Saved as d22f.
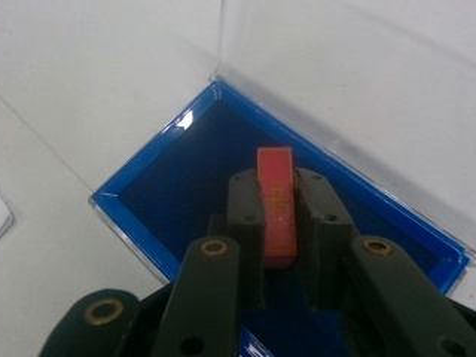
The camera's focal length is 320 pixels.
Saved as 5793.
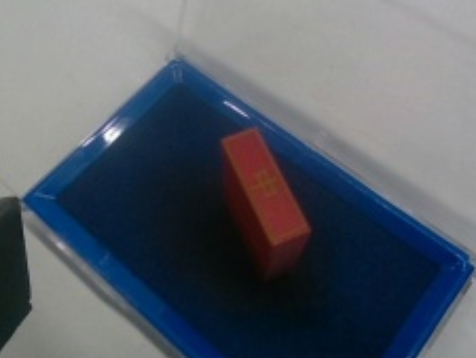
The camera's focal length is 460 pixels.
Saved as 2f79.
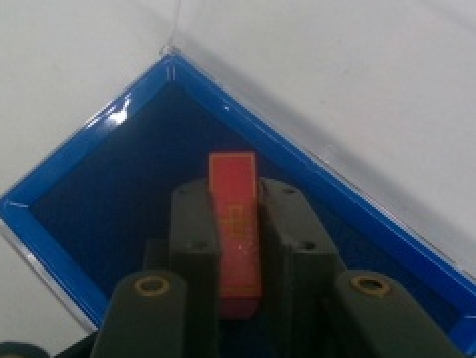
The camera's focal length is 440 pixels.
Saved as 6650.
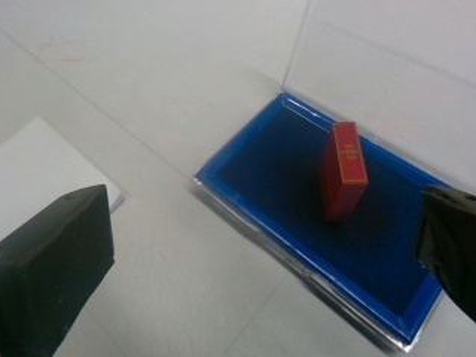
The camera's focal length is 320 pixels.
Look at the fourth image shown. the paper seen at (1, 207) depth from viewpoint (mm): 205
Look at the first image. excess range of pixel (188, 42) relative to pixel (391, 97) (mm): 33
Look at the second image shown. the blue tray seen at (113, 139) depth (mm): 170
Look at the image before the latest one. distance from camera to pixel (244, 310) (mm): 98
